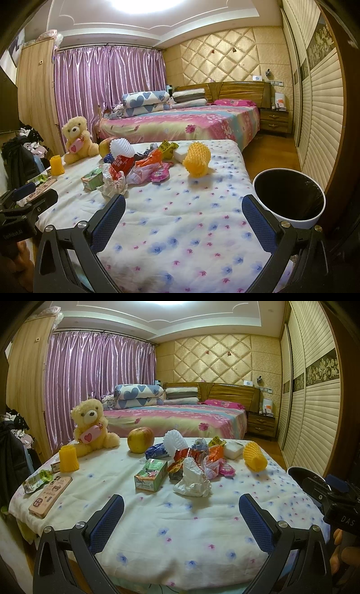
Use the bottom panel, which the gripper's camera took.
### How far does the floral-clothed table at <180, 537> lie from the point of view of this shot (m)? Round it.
0.20 meters

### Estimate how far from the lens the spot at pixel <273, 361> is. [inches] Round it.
69 inches

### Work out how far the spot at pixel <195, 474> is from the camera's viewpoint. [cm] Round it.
27 centimeters

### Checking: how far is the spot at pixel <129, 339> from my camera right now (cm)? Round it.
204 centimeters

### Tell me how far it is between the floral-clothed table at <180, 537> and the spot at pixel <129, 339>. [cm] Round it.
329 centimeters

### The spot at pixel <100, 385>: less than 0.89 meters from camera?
no

